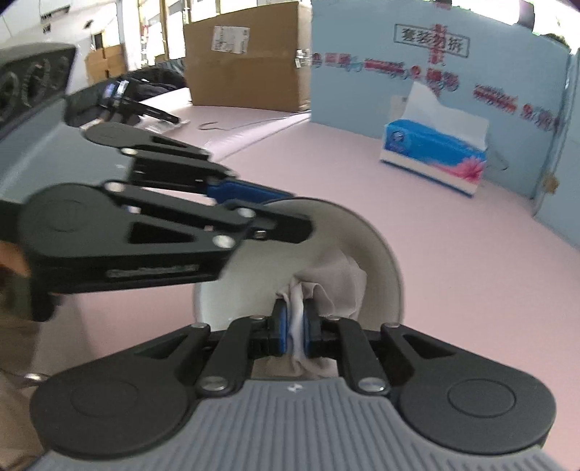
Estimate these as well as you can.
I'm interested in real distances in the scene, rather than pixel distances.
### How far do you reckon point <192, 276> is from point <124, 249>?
3.3cm.

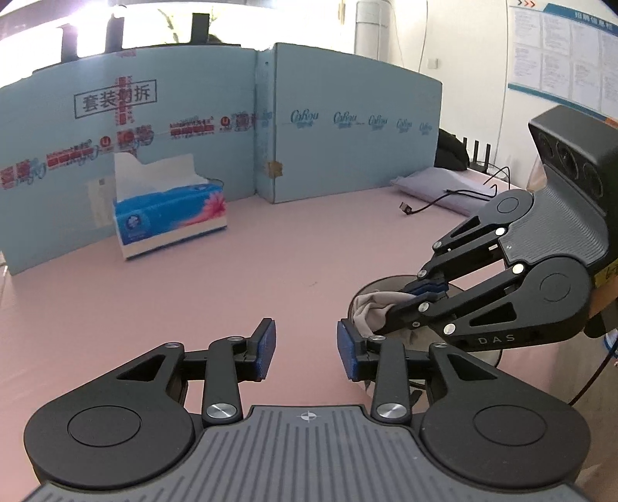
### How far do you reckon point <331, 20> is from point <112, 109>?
307.0cm.

